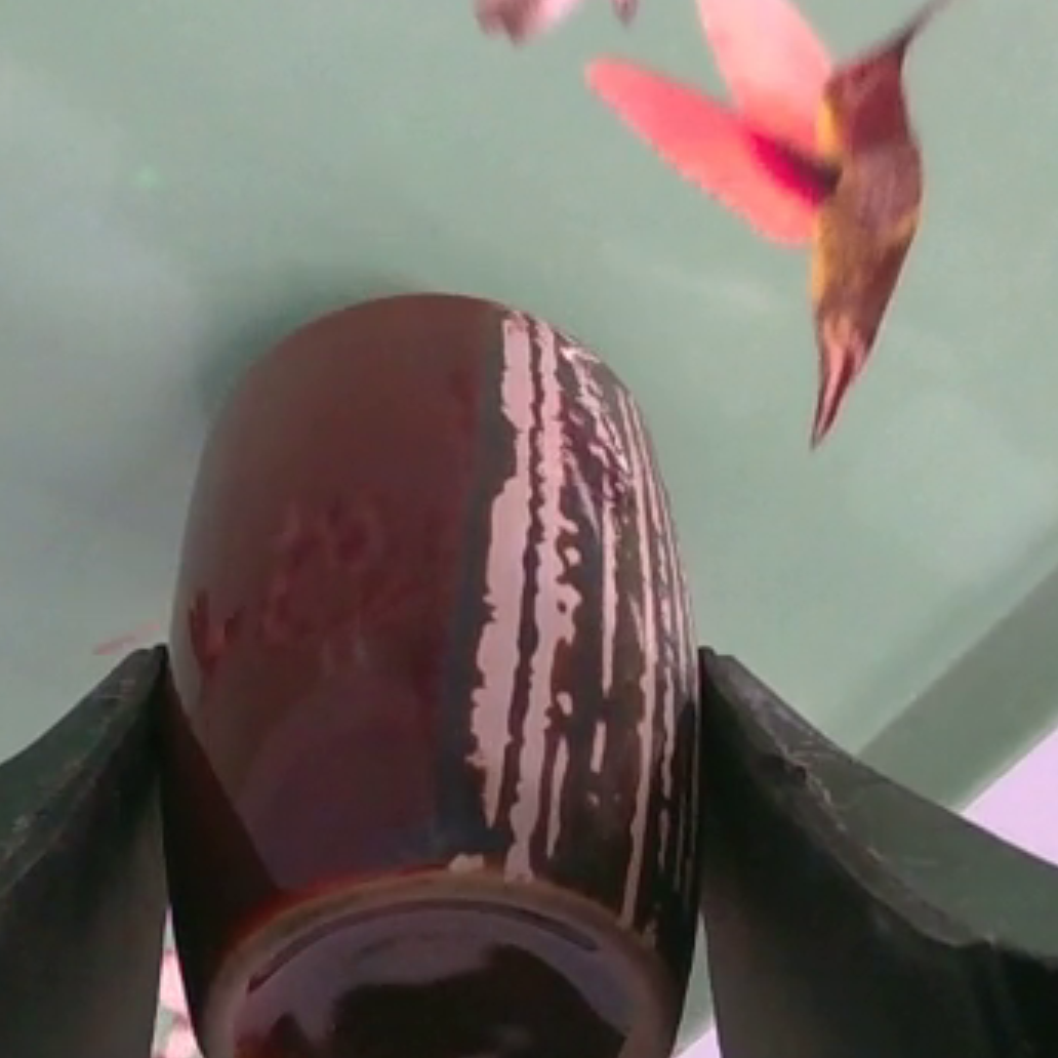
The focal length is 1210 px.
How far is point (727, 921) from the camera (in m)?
0.116
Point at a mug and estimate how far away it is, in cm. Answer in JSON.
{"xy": [432, 807], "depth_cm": 10.1}
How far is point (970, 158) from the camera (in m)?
0.173
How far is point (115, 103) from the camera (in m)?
0.163
